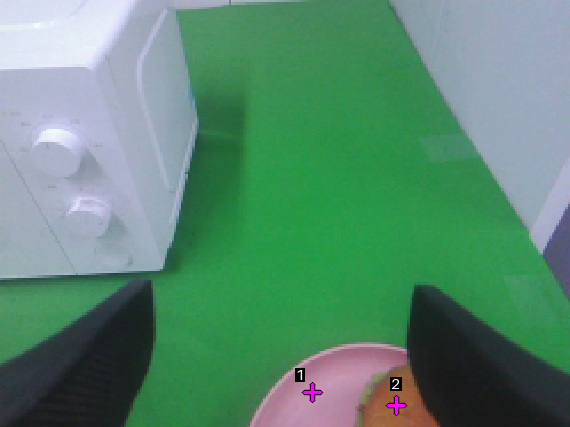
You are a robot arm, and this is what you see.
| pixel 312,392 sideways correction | Right 0.027 m |
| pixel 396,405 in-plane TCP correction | Right 0.073 m, then down 0.153 m |
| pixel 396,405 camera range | 0.285 m |
